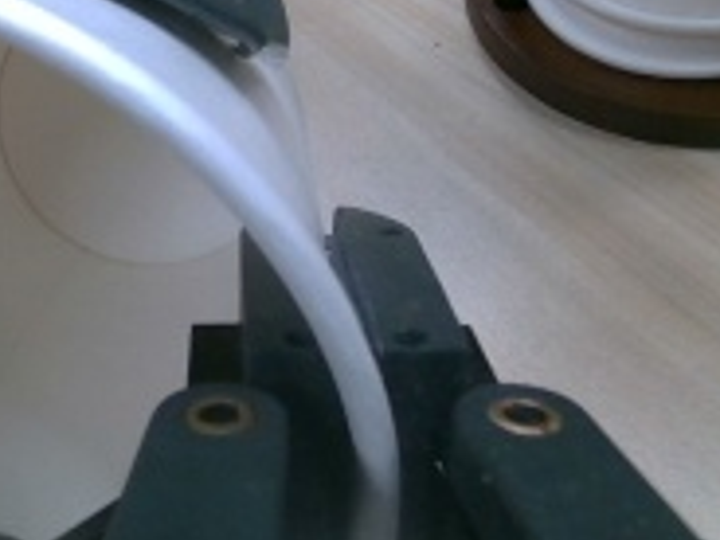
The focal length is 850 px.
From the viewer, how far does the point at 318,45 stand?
0.223 m

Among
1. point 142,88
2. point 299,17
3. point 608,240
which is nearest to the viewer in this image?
point 142,88

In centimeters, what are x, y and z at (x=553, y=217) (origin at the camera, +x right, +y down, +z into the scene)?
(4.0, -1.2, 18.8)

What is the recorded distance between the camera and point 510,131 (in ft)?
0.659

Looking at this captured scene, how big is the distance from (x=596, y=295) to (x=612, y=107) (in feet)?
0.141

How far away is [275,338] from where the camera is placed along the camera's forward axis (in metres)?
0.076

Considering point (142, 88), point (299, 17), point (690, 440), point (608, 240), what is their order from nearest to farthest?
1. point (142, 88)
2. point (690, 440)
3. point (608, 240)
4. point (299, 17)

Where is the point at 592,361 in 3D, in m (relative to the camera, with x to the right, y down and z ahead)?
(0.043, 0.017, 0.170)

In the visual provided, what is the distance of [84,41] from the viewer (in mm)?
60

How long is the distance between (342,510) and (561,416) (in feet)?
0.068

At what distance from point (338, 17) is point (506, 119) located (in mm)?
57

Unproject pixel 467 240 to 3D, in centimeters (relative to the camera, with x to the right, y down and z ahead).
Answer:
(2.2, -0.7, 18.7)

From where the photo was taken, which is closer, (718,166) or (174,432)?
(174,432)

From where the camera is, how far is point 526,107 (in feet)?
0.669

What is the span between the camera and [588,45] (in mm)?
191

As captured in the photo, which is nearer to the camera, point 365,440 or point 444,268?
point 365,440

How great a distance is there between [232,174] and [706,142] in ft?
0.499

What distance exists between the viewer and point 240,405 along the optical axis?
67mm

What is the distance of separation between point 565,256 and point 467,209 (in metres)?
0.023

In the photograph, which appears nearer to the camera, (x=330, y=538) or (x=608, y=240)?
(x=330, y=538)

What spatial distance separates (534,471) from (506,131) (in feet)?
0.480

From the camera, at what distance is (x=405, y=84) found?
0.697ft

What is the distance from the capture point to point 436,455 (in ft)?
0.250
